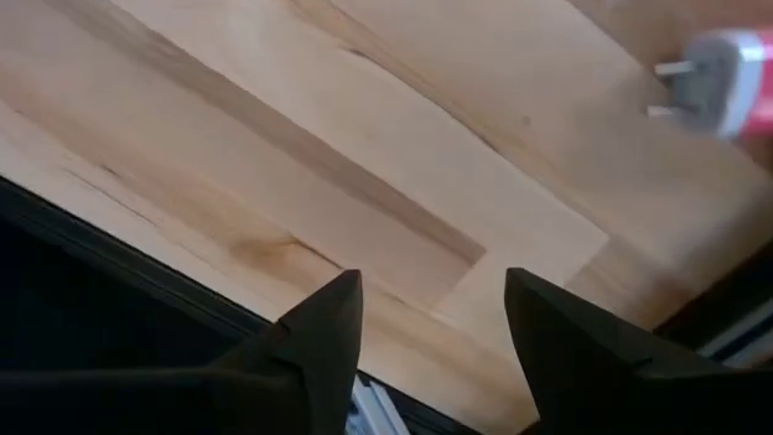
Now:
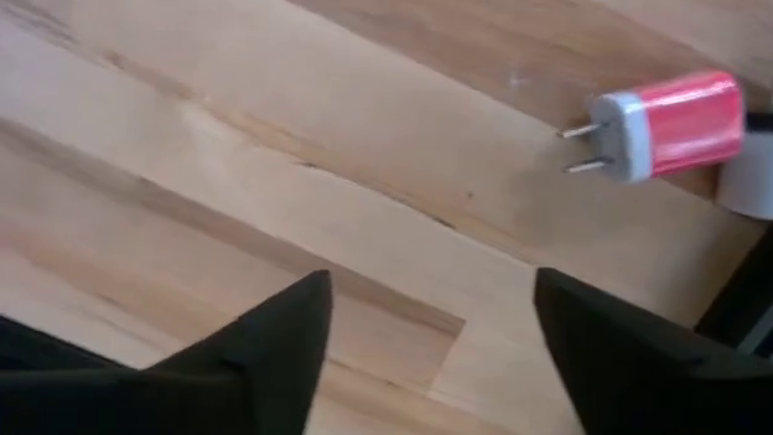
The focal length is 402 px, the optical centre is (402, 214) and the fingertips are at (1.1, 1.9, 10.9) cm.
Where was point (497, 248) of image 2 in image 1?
[537, 182]
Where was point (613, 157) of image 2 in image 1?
[699, 104]
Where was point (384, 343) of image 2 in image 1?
[399, 259]
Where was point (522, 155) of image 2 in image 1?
[593, 88]
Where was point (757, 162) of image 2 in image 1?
out of view
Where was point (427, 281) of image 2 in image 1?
[457, 204]
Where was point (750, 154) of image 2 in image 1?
out of view
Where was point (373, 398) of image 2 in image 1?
[377, 310]
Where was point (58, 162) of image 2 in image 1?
[63, 3]
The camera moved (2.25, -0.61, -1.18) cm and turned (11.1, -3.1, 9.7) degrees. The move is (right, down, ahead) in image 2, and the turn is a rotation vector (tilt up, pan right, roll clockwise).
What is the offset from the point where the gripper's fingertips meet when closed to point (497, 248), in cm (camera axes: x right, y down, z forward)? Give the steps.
In image 1: (537, 182)
Lens distortion: small
Without the rotation = (537, 182) rotated by (-11.1, 3.1, -9.7) degrees = (560, 235)
Parallax in x = 560 - 497 = 63 px
Pixels from centre = 560 - 402 = 158 px
Depth = (focal length · move right - pixels from centre · move ahead) / parallax = (402 · 2.25 - 158 · (-1.18)) / 63 = (904.5 - (-186.44)) / 63 = 1090.94 / 63 = 17.3 cm
Right of the camera = (x - centre x) · depth / focal length = (497 - 402) · 17.3 / 402 = 4.1 cm
Down from the camera = (y - centre y) · depth / focal length = (248 - 214) · 17.3 / 402 = 1.5 cm
Offset = (right, down, depth) - fingertips = (4.1, 1.5, 17.3) - (1.1, 1.9, 10.9) = (3.0, -0.4, 6.4) cm
Between the fingers? no
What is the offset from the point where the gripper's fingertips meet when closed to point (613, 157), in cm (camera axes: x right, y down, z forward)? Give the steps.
In image 1: (699, 104)
Lens distortion: small
Without the rotation = (699, 104) rotated by (-11.1, 3.1, -9.7) degrees = (703, 132)
Parallax in x = 703 - 613 = 90 px
Pixels from centre = 703 - 402 = 301 px
Depth = (focal length · move right - pixels from centre · move ahead) / parallax = (402 · 2.25 - 301 · (-1.18)) / 90 = (904.5 - (-355.18)) / 90 = 1259.68 / 90 = 14.0 cm
Right of the camera = (x - centre x) · depth / focal length = (613 - 402) · 14.0 / 402 = 7.3 cm
Down from the camera = (y - centre y) · depth / focal length = (157 - 214) · 14.0 / 402 = -2.0 cm
Offset = (right, down, depth) - fingertips = (7.3, -2.0, 14.0) - (1.1, 1.9, 10.9) = (6.2, -3.9, 3.1) cm
Between the fingers? no
